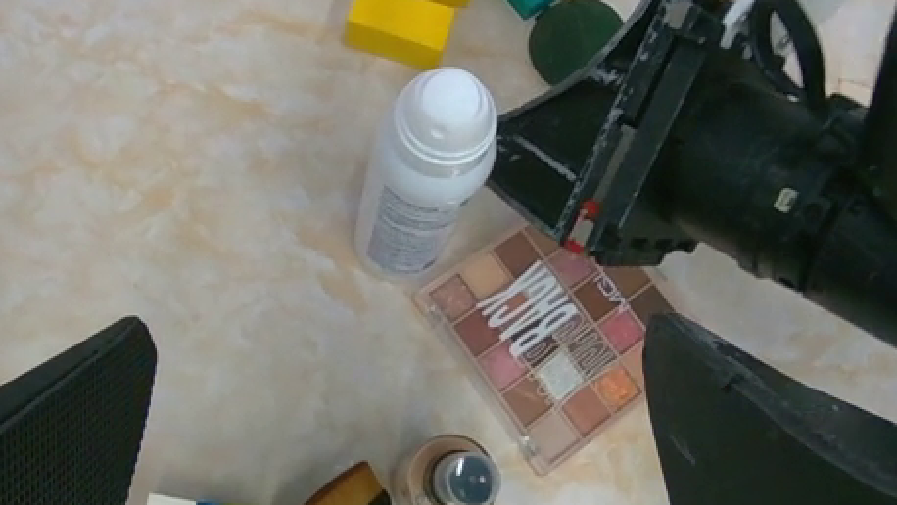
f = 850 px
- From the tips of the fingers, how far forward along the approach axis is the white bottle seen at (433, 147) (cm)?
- 11.1 cm
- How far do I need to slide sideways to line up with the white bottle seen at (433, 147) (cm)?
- right by 1.1 cm
